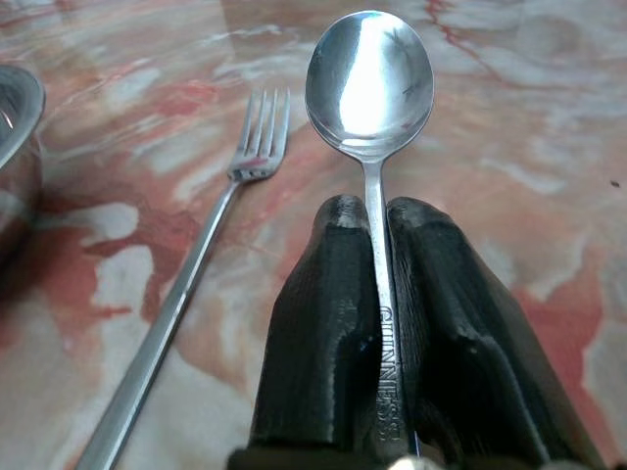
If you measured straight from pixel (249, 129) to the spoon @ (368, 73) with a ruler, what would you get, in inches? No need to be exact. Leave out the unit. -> 3
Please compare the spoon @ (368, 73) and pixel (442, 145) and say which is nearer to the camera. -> spoon @ (368, 73)
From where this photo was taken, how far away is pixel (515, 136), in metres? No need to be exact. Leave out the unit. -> 0.17
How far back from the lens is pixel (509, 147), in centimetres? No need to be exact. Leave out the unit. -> 16
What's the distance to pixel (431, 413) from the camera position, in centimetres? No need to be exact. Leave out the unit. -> 6
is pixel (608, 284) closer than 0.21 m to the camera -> Yes
